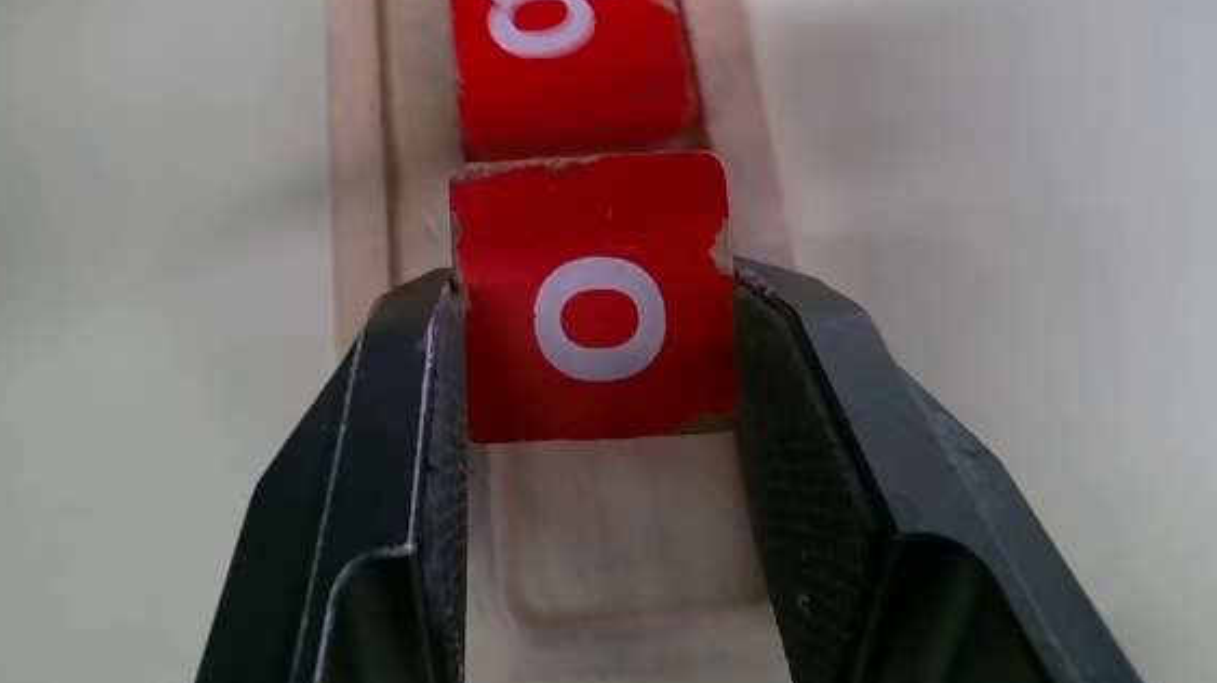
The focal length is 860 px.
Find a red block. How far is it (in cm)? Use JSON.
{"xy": [595, 262], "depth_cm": 9.5}
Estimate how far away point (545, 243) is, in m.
0.096
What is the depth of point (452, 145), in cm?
12.2
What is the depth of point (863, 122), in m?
0.123
